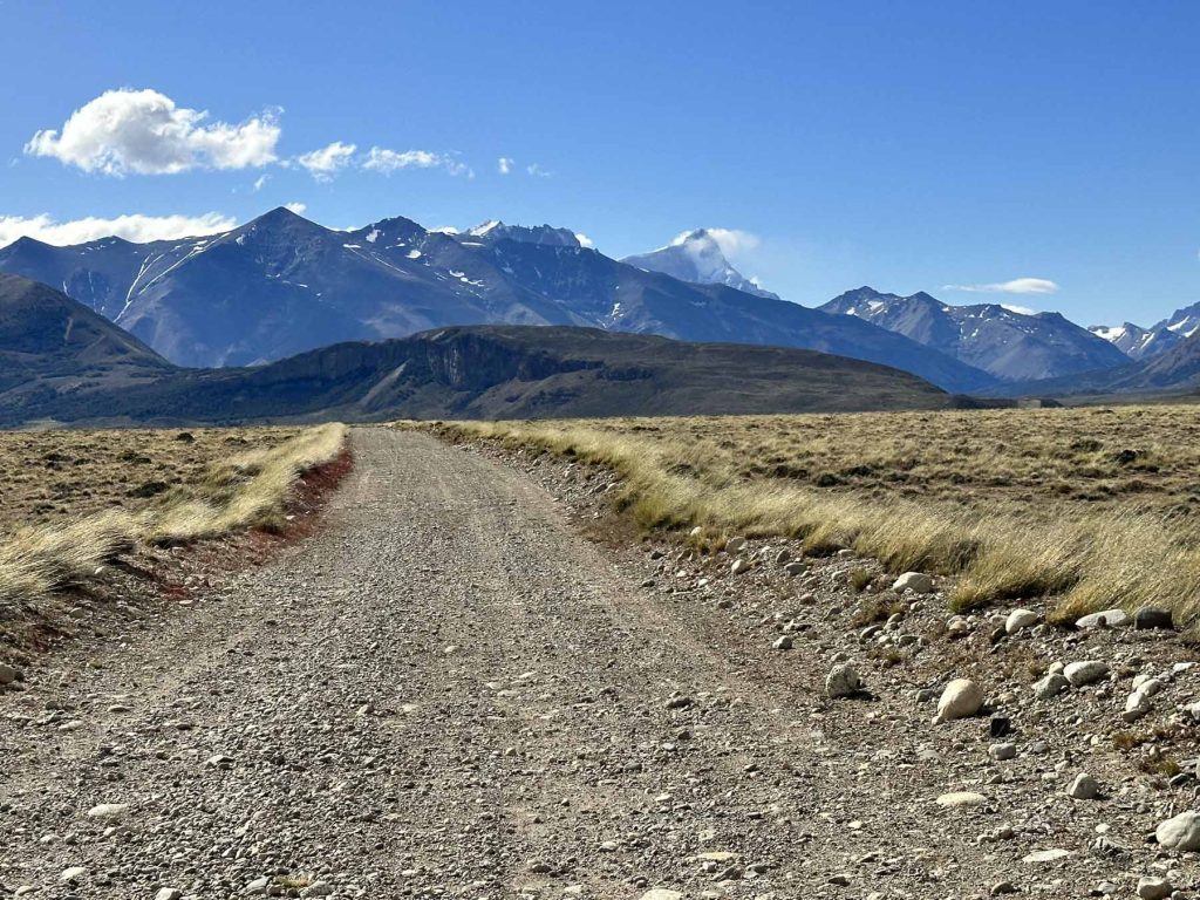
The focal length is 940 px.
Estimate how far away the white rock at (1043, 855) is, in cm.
551.6
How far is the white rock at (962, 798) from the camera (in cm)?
651.2
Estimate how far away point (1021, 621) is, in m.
9.578
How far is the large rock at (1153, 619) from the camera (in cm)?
866.4
